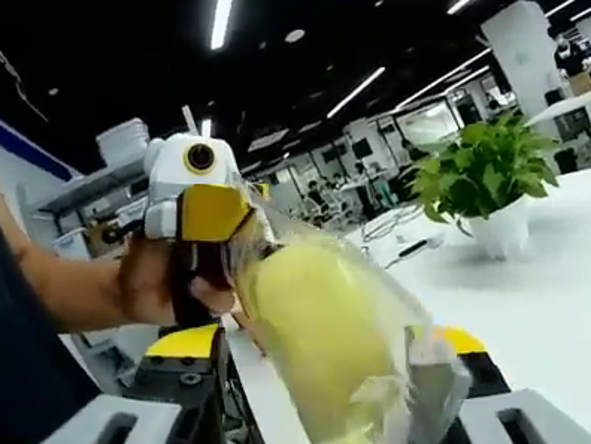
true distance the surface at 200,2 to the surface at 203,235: 2.70 metres
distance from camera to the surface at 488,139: 0.54 metres
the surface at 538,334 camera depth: 0.35 metres
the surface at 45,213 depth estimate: 1.88 metres
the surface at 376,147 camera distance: 5.87 metres
